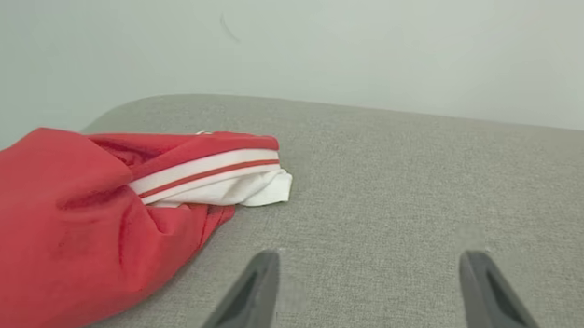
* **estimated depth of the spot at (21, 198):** 22.7 centimeters.
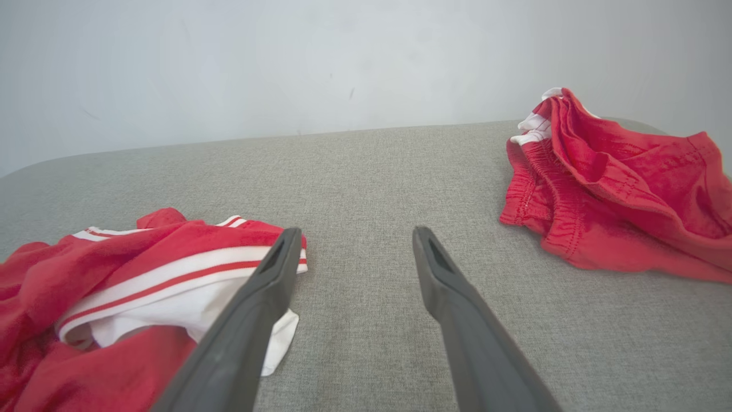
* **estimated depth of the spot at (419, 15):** 40.8 centimeters.
